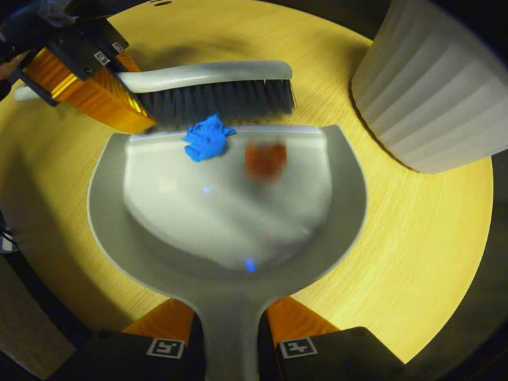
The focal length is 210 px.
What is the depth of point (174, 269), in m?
0.149
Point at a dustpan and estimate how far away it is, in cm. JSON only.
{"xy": [229, 216], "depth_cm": 17.4}
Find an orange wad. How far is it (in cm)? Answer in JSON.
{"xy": [266, 158], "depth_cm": 18.4}
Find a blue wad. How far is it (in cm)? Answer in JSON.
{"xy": [206, 139], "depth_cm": 17.4}
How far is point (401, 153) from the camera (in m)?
0.178
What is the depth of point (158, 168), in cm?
18.6
